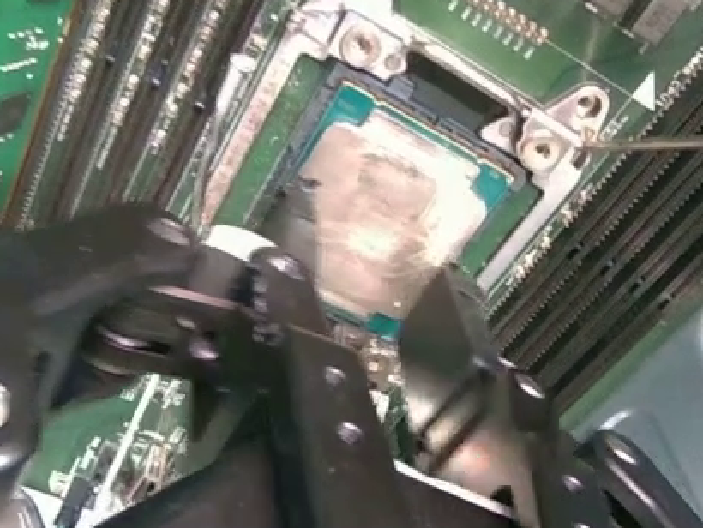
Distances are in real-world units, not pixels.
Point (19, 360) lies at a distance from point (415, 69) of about 10.6 cm.
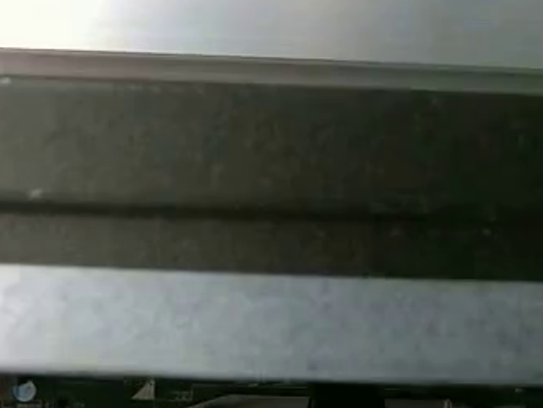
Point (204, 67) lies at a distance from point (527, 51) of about 10.9 cm.
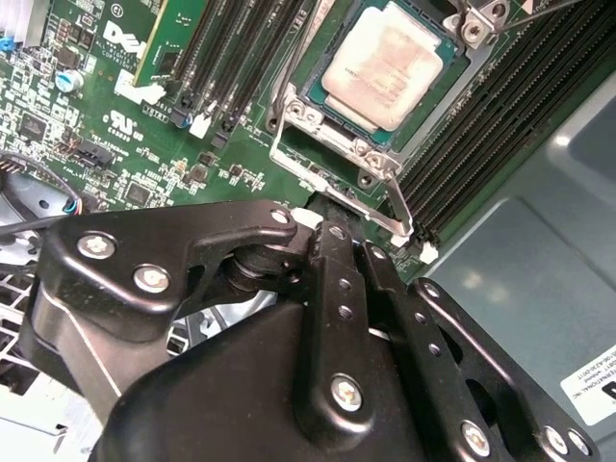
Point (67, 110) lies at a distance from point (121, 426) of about 18.5 cm.
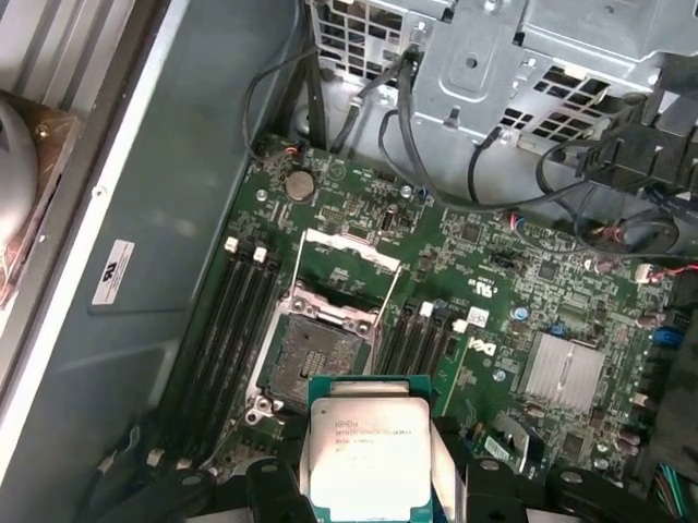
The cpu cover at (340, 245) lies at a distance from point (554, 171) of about 16.7 cm.
